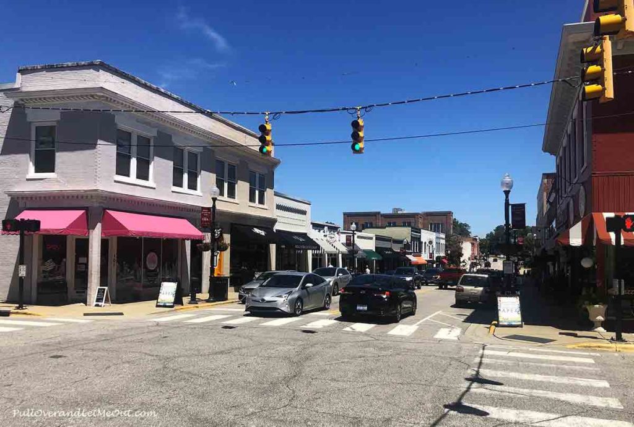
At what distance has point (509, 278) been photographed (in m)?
19.5

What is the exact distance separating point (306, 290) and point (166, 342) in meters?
7.10

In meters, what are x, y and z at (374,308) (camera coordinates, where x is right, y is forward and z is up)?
(1.76, 15.53, -2.89)

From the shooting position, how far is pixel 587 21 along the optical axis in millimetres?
17844

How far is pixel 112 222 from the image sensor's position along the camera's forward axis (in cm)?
1980

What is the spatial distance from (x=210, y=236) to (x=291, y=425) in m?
18.5

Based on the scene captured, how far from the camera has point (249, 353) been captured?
10.2m

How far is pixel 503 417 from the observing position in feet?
20.8

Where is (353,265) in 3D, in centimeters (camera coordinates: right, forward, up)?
(315, 4375, -442)

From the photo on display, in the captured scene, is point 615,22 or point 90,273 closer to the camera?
point 615,22

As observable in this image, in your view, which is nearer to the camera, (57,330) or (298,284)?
(57,330)

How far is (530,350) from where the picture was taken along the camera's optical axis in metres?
11.6

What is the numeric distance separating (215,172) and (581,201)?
58.7 feet

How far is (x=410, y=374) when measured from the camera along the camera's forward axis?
28.6 feet

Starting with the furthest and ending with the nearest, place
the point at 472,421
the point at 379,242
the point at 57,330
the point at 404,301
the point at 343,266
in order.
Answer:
the point at 379,242, the point at 343,266, the point at 404,301, the point at 57,330, the point at 472,421

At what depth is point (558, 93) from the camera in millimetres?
21766

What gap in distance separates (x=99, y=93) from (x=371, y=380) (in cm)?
1663

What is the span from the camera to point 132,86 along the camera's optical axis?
21.8 meters

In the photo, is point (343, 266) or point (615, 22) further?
point (343, 266)

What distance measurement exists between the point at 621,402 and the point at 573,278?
62.0 feet

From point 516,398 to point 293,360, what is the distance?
13.3 feet

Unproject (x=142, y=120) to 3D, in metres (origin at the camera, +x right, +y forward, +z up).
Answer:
(-7.59, 22.20, 4.02)

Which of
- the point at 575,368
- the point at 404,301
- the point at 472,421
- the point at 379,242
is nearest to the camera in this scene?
the point at 472,421
